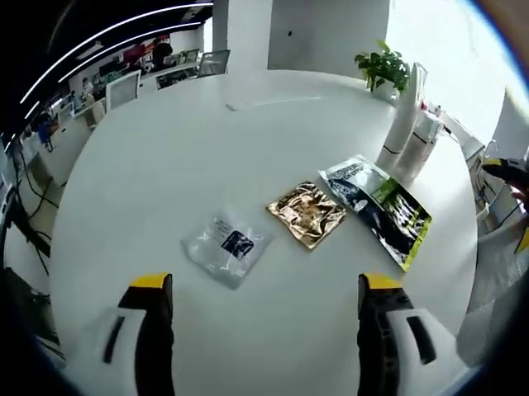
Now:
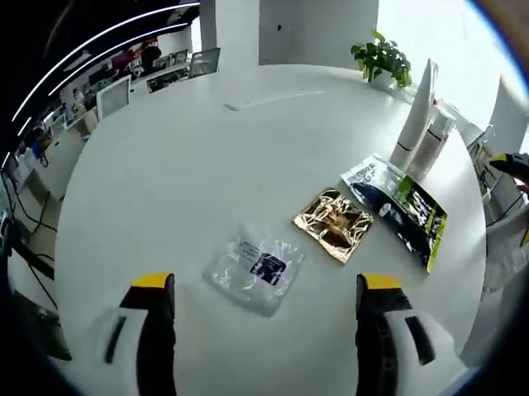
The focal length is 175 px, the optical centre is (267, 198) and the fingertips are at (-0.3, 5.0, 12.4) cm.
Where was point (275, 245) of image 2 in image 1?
[248, 226]
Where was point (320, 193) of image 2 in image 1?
[297, 185]
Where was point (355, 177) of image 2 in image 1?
[334, 174]
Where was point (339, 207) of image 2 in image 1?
[313, 199]
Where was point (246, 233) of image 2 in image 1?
[224, 214]
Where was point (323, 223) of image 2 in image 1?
[295, 211]
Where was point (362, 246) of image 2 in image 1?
[332, 235]
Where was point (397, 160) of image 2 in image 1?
[383, 163]
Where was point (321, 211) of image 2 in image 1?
[295, 201]
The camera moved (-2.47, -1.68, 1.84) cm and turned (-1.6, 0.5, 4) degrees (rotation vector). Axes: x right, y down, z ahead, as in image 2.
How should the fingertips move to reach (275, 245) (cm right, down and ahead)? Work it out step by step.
Same point in image 1: (248, 226)
Lens distortion: small
With the camera's turn undone = (248, 226) rotated by (1.6, -0.5, -4) degrees = (248, 222)
Parallax in x = 248 − 275 = -27 px
Pixels from centre = 248 − 267 = -19 px
Depth = (focal length × move right − pixels from centre × move ahead) / parallax = (175 × (-2.47) − (-19) × 1.84) / (-27) = (-432.25 − (-34.96)) / (-27) = -397.29 / (-27) = 14.7 cm
Right of the camera ≈ 0.7 cm
Down from the camera ≈ 4.1 cm
From the fingertips = (right, down, depth) − fingertips = (0.7, 4.1, 14.7) − (-0.3, 5.0, 12.4) = (1.0, -0.9, 2.3) cm
If I closed now, would that point be between the fingertips? no
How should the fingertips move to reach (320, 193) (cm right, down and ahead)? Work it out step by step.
Same point in image 1: (297, 185)
Lens distortion: small
With the camera's turn undone = (297, 185) rotated by (1.6, -0.5, -4) degrees = (294, 178)
Parallax in x = 294 − 320 = -26 px
Pixels from centre = 294 − 267 = 27 px
Depth = (focal length × move right − pixels from centre × move ahead) / parallax = (175 × (-2.47) − 27 × 1.84) / (-26) = (-432.25 − 49.68) / (-26) = -481.93 / (-26) = 18.5 cm
Right of the camera = (x − centre x) × depth / focal length = (320 − 267) × 18.5 / 175 = 5.6 cm
Down from the camera = (y − centre y) × depth / focal length = (193 − 198) × 18.5 / 175 = -0.5 cm
From the fingertips = (right, down, depth) − fingertips = (5.6, -0.5, 18.5) − (-0.3, 5.0, 12.4) = (5.9, -5.5, 6.1) cm
If I closed now, would that point be between the fingertips? no
